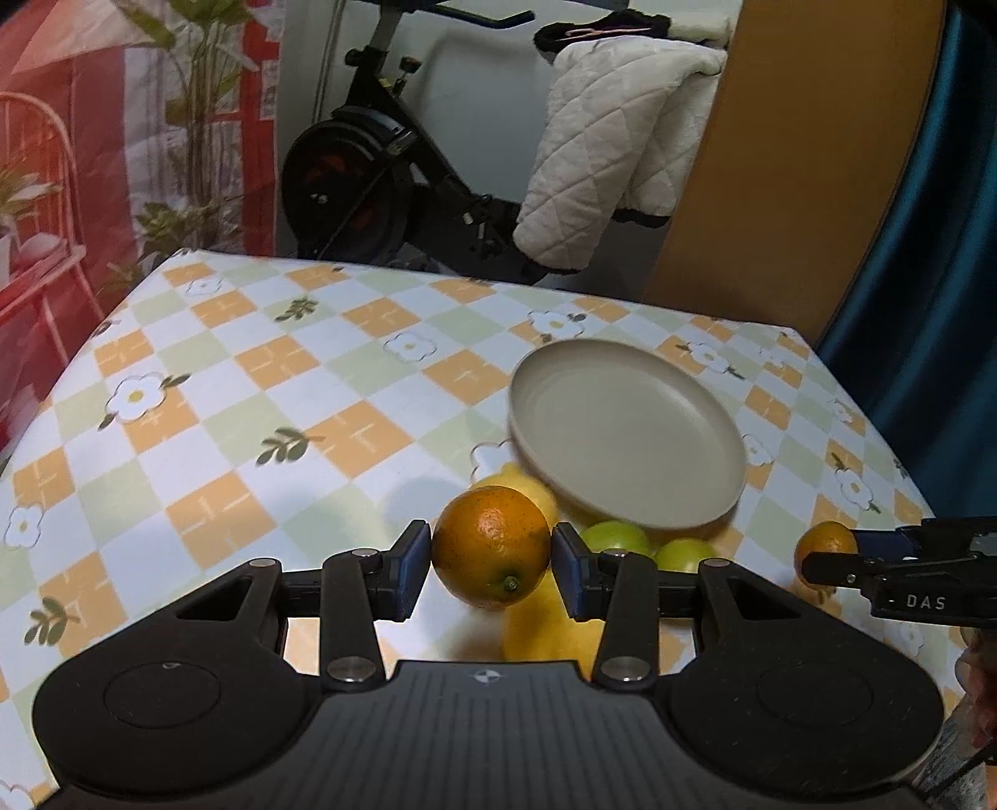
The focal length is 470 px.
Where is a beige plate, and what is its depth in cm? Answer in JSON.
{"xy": [607, 420], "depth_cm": 36.1}
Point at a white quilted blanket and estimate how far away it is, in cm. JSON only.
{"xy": [628, 102], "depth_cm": 62.9}
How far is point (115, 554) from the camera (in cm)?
20.4
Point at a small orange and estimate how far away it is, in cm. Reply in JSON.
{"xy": [493, 535], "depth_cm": 14.1}
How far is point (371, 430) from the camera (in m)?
0.318
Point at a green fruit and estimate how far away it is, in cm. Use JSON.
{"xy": [614, 533], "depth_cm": 24.1}
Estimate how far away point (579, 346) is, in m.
0.396
